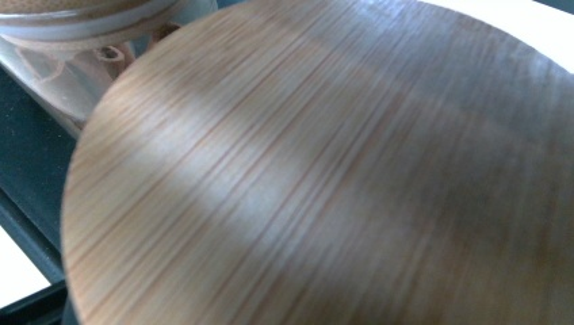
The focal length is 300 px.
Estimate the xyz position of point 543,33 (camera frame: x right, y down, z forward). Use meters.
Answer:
(0.176, -0.088, 0.200)

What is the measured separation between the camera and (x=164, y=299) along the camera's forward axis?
0.085ft

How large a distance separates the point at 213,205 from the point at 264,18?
1.23 inches

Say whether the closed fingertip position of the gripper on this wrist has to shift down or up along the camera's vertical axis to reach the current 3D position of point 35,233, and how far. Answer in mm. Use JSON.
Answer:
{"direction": "down", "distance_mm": 21}

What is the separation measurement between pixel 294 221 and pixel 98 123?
0.026m

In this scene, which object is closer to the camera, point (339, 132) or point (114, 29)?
point (339, 132)

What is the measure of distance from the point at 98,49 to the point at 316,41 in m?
0.059

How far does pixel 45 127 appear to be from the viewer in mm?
143

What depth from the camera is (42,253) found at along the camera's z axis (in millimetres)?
108

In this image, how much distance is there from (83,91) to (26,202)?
0.074 m

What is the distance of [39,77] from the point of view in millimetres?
81

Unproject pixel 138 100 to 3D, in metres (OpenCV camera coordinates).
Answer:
(-0.019, -0.008, 0.037)

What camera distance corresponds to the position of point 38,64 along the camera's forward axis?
0.077m

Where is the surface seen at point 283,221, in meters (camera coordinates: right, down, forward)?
(0.000, 0.006, 0.029)

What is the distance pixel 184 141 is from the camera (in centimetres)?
3.4

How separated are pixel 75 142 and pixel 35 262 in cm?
5.7

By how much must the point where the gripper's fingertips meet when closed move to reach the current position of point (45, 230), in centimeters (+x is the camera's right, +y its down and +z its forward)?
(-10.4, 2.0, 0.2)

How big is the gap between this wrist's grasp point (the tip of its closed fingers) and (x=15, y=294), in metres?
0.123

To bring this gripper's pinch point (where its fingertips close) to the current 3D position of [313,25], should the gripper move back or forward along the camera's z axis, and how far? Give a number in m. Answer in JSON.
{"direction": "back", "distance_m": 0.068}

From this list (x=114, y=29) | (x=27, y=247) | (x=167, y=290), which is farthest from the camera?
(x=27, y=247)

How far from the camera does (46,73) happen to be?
80 millimetres

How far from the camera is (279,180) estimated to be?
0.031 m

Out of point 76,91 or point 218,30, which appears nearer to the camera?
point 218,30

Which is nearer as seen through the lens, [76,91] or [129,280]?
[129,280]

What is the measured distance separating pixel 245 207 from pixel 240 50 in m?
0.024

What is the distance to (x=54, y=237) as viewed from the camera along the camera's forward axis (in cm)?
11.4

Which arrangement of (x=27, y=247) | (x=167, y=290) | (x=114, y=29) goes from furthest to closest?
(x=27, y=247)
(x=114, y=29)
(x=167, y=290)
